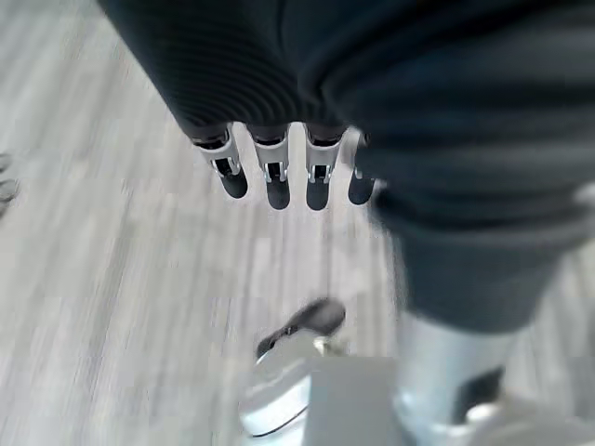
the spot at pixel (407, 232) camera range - 0.070m.
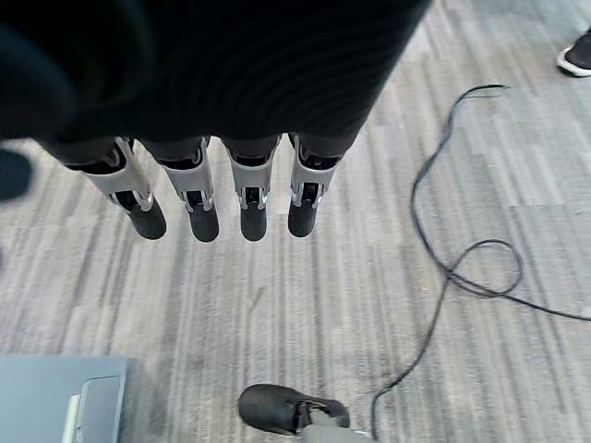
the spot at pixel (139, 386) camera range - 0.519m.
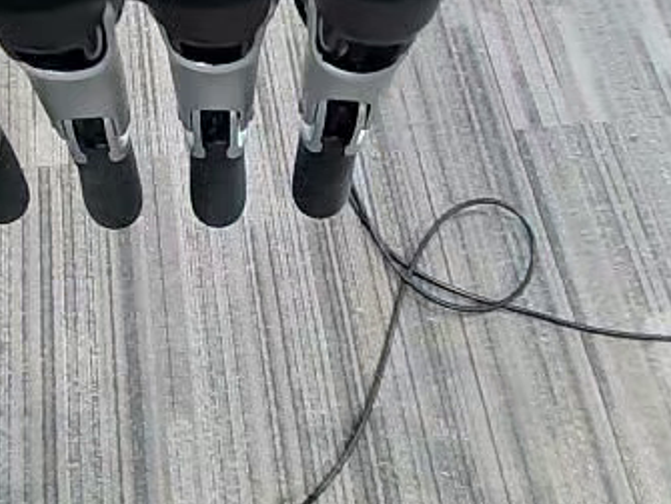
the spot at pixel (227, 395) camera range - 0.542m.
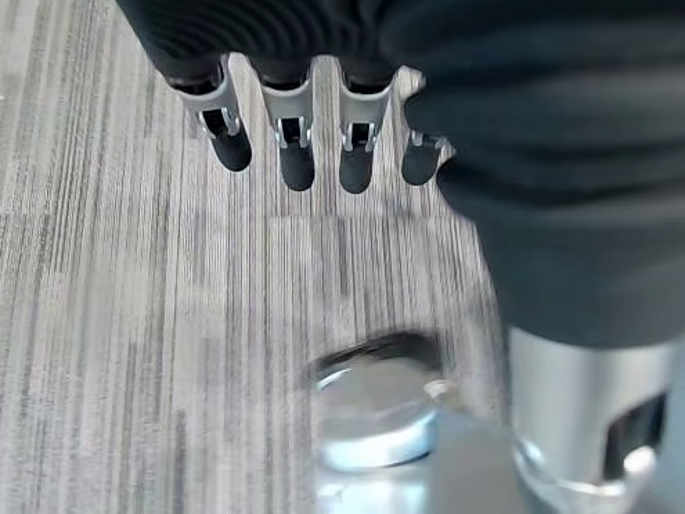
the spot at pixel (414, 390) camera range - 0.244m.
